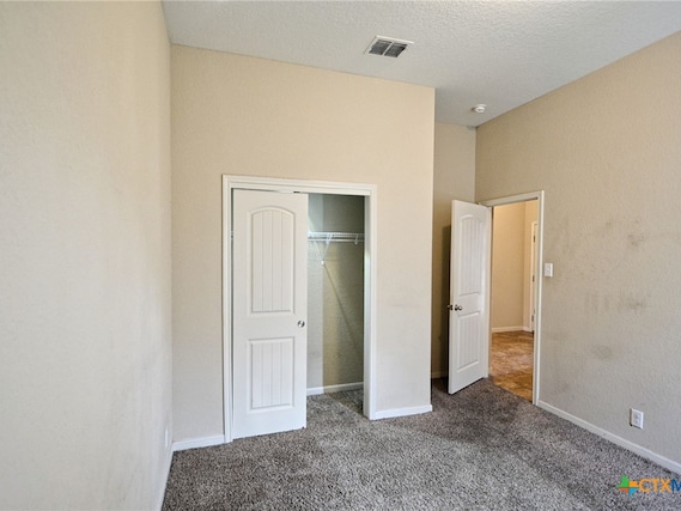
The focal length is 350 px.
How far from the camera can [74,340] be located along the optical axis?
0.84 meters

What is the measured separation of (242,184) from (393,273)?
5.00 ft

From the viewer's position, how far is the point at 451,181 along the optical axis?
4.28 metres

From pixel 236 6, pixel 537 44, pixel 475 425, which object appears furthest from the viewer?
pixel 475 425

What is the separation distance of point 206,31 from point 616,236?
11.4 feet

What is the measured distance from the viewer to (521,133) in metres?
3.71

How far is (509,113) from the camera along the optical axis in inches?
152

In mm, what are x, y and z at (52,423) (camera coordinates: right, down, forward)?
(-600, 348, 719)

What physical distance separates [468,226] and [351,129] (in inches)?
68.1

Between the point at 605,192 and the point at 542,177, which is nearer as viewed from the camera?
the point at 605,192

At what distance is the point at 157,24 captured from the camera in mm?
1989

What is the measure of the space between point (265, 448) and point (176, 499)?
2.32ft

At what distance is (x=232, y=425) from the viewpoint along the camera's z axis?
9.15 feet

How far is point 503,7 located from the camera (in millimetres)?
2185

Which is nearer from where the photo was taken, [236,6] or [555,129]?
[236,6]

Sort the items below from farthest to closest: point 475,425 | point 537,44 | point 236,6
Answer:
1. point 475,425
2. point 537,44
3. point 236,6

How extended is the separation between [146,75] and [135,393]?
146cm

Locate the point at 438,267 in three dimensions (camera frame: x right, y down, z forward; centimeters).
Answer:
(120, 15, 428)

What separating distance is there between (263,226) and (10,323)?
7.55 feet

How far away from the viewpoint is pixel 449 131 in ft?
14.0

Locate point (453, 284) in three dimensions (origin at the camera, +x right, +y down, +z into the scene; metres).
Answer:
(1.19, 0.30, 3.72)

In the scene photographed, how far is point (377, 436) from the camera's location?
289 cm

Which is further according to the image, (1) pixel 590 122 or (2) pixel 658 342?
(1) pixel 590 122
